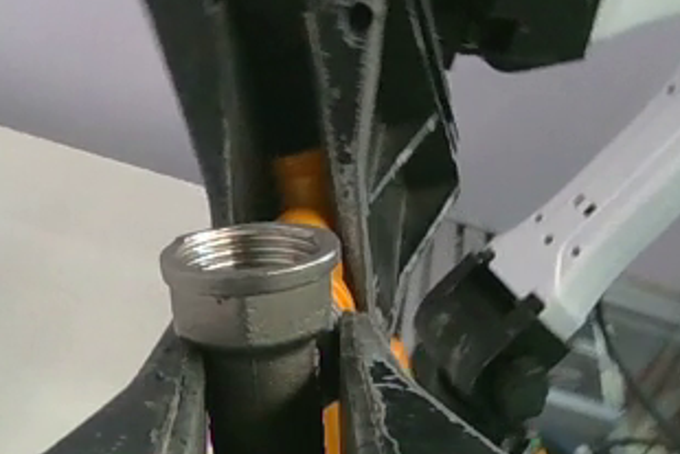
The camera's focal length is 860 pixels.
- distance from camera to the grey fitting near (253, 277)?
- 11.2 cm
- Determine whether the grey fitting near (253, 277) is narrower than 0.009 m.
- No
